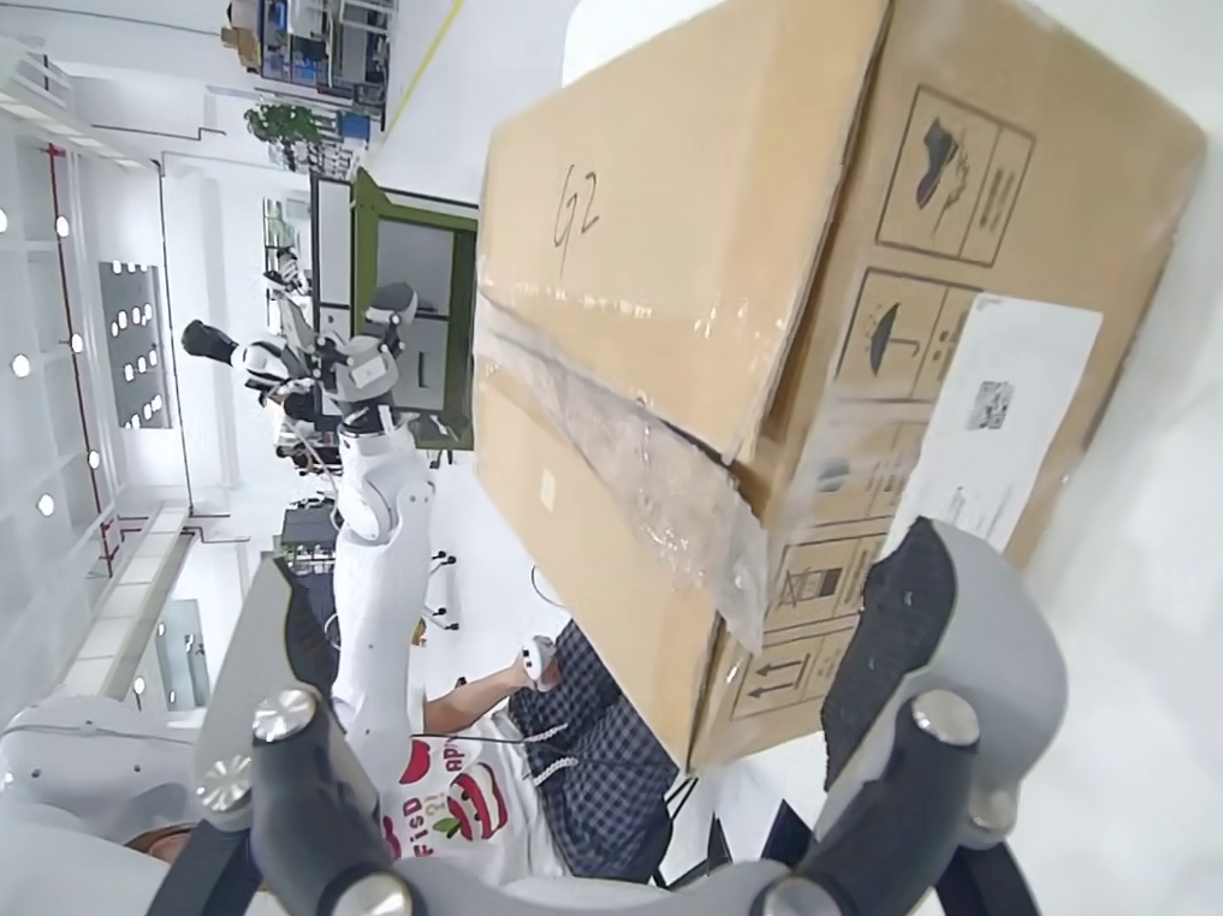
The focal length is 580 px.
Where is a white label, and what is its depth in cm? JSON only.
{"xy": [1020, 357], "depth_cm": 17.5}
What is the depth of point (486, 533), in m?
3.197
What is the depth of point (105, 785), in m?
0.448
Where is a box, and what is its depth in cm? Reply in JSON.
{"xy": [817, 273], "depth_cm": 13.8}
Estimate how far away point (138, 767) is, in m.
0.475
